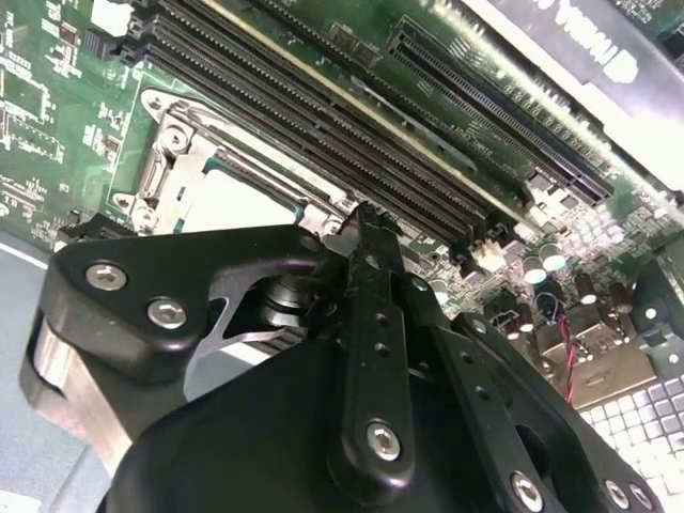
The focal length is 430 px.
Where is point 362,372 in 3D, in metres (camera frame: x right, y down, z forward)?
(0.004, 0.020, 0.073)

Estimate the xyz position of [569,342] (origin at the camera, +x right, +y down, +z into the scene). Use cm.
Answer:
(9.2, 3.5, 16.8)

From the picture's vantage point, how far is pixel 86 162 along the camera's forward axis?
177 millimetres

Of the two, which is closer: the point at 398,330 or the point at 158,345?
the point at 158,345

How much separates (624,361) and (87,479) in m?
0.23

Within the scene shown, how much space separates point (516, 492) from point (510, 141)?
0.347 ft

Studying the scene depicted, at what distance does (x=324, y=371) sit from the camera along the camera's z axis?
0.08 m

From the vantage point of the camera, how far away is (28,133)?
17.0cm

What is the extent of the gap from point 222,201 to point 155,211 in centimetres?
3.4

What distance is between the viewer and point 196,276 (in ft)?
0.26

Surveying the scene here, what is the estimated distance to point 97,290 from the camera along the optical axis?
67 millimetres

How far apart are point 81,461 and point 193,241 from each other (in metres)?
0.15

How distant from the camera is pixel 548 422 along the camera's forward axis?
91 mm

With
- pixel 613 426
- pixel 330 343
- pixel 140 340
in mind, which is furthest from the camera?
pixel 613 426

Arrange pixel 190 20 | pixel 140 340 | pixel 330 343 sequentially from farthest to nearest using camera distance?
1. pixel 190 20
2. pixel 330 343
3. pixel 140 340

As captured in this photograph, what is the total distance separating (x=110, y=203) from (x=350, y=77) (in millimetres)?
129

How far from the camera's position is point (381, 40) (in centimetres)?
12.8

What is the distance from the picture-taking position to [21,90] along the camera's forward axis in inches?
6.22

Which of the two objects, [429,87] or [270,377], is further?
[429,87]

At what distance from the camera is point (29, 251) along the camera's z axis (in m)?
0.22

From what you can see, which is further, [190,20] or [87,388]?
[190,20]

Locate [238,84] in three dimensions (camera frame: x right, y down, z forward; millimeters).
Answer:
(-34, -57, 141)

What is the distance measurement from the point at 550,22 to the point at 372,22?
7.8cm
